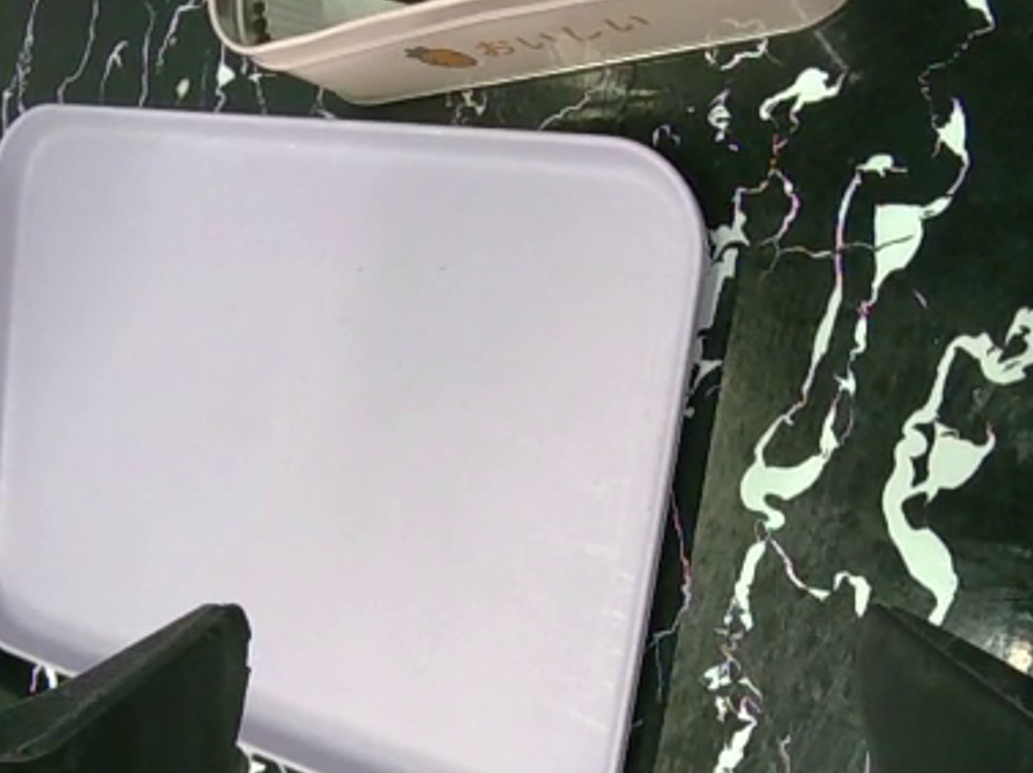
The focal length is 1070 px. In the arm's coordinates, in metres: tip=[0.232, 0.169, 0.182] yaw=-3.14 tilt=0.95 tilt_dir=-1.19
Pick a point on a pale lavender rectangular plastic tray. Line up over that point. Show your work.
Pale lavender rectangular plastic tray: at (340, 381)
Going straight down, the gripper lands at: (834, 549)
Error right in the picture ≈ -0.167 m
Error up in the picture ≈ 0.054 m
Picture right, in the arm's axes = (cos(yaw), sin(yaw)) = (cos(-3.14), sin(-3.14)) = (-1.000, -0.002)
Picture up, in the arm's axes = (-sin(yaw), cos(yaw)) = (0.002, -1.000)
Move = error right × picture right + error up × picture up = -0.167 × (-1.000, -0.002) + 0.054 × (0.002, -1.000) = (0.167, -0.054) m
Goal = tip + move = (0.232, 0.169) + (0.167, -0.054) = (0.399, 0.115) m
Distance to move = √(0.167² + (-0.054)²) = 0.176 m
Already lined up (within 0.02 m)? 0.176 ≥ 0.02, so no
